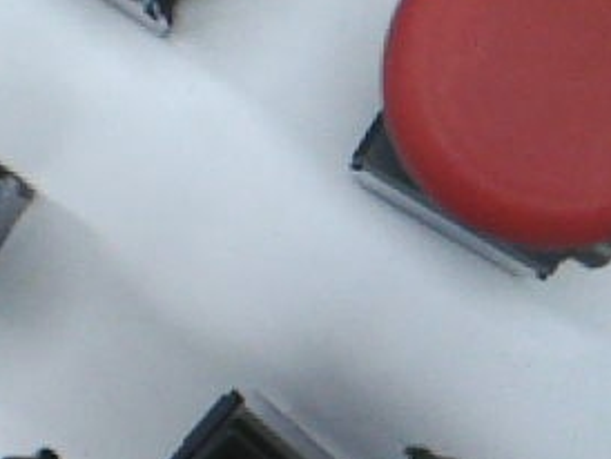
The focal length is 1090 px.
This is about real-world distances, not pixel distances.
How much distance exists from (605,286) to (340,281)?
46 millimetres

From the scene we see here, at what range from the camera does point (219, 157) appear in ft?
0.654

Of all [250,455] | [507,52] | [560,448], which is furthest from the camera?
[560,448]

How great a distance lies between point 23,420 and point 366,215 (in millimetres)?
74

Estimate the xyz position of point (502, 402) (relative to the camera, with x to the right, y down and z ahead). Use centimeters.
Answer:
(3.5, 3.1, 19.5)

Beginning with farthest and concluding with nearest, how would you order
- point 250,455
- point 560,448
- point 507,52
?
point 560,448
point 250,455
point 507,52

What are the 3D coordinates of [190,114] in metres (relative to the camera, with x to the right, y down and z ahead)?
(-0.021, -0.021, 0.200)

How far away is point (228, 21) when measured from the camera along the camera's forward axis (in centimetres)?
20.1

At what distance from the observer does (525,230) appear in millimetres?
123

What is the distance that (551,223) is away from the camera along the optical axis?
0.122m

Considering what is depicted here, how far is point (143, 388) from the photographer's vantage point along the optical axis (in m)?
0.198

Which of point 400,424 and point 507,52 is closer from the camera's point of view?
point 507,52

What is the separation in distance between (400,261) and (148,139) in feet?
0.167

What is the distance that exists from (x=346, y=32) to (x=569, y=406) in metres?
0.077

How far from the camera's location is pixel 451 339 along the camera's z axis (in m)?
0.196

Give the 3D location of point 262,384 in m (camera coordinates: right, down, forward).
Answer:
(-0.008, 0.028, 0.196)

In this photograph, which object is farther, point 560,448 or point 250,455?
point 560,448

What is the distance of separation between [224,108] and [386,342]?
0.052 m

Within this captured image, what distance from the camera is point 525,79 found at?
122 millimetres

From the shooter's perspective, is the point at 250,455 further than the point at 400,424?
No

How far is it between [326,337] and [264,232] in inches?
0.87

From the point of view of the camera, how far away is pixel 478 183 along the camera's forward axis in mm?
122

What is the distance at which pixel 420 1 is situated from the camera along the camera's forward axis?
123 millimetres
